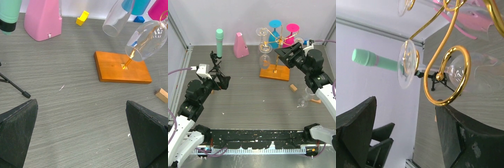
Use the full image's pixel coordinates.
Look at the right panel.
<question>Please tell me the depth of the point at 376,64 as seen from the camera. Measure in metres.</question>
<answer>0.438</answer>
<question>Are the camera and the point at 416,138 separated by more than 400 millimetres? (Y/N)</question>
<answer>Y.</answer>
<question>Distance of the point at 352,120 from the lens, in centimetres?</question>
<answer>8.5</answer>
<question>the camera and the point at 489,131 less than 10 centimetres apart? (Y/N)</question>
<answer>Y.</answer>
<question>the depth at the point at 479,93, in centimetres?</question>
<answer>50.8</answer>
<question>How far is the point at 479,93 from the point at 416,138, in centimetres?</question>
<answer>46.6</answer>
